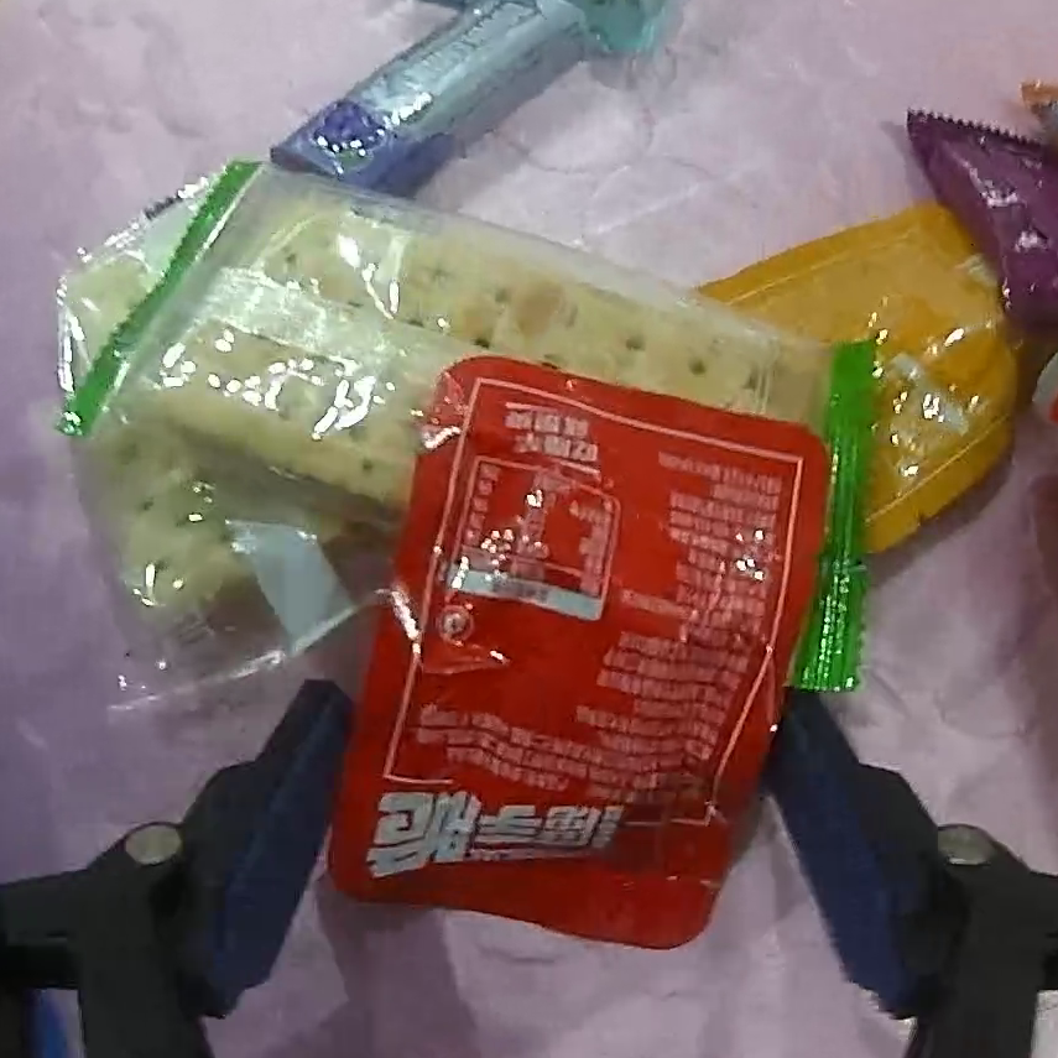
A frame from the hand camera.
Query: How far should the jaws open to grab the red packet at 606,553? (in inches) Round it.
Result: Approximately 2 inches
Query: Estimate how far from the lens the red packet at 606,553 is. (in inches) Round it.
Result: Approximately 4 inches
